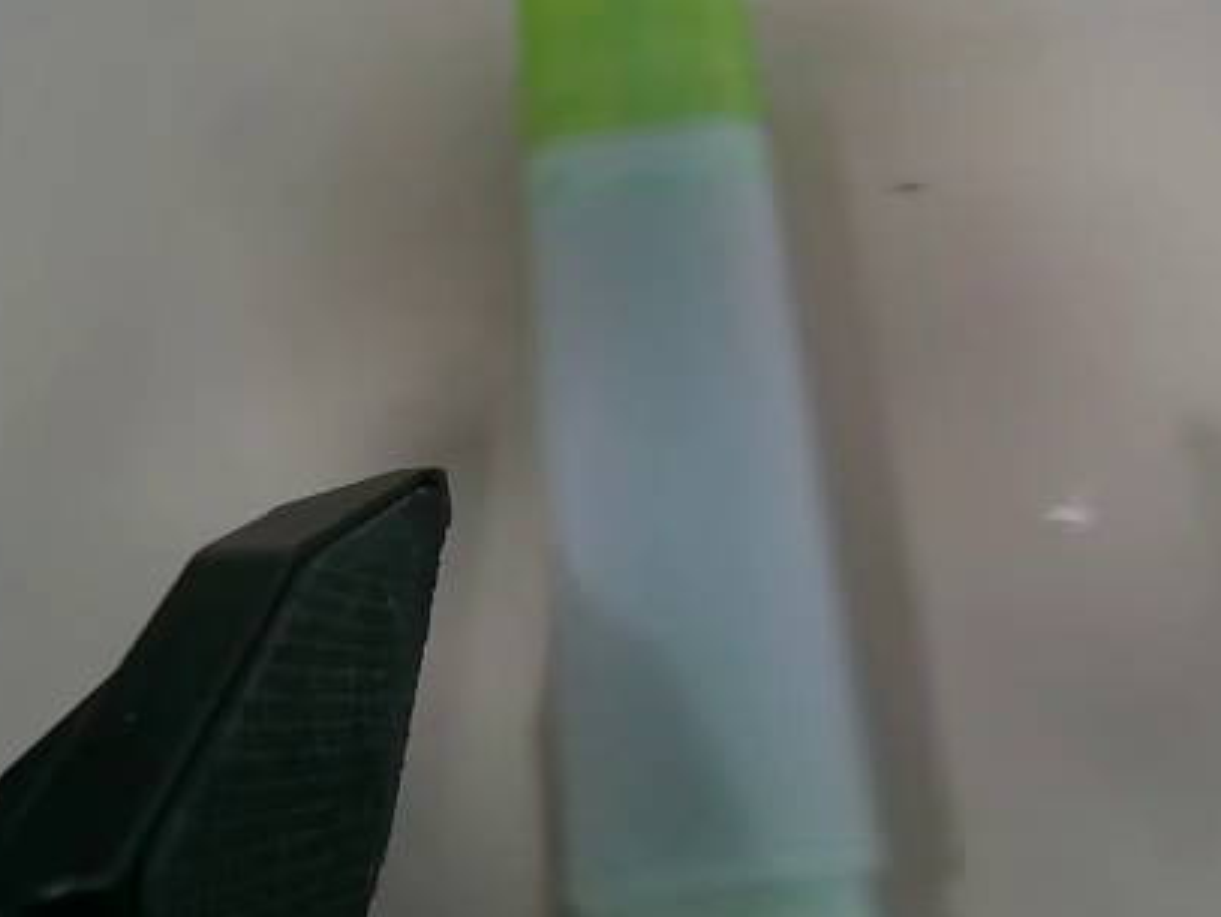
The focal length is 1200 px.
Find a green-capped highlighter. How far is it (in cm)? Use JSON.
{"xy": [717, 789], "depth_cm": 9.9}
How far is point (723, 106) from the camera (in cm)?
13.0
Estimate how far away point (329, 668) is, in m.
0.075
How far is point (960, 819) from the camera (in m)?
0.110
